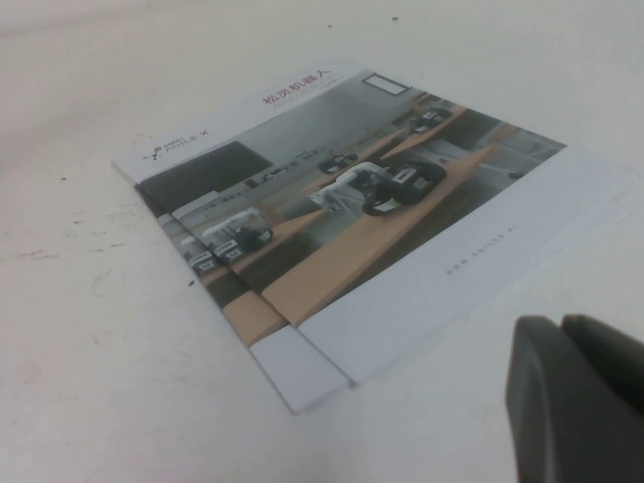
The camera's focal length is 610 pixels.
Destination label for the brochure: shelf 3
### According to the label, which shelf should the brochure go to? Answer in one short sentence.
The brochure should go to shelf 3.

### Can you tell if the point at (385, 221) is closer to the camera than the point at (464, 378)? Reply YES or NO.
NO

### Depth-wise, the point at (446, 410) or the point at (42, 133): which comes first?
point at (446, 410)

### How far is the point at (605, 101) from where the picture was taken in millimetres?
433

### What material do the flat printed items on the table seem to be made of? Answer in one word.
Paper

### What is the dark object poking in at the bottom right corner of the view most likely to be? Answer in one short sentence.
It is most likely part of the gripper.

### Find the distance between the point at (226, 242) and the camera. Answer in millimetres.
375

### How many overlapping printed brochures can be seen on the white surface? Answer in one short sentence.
There are two overlapping brochures.

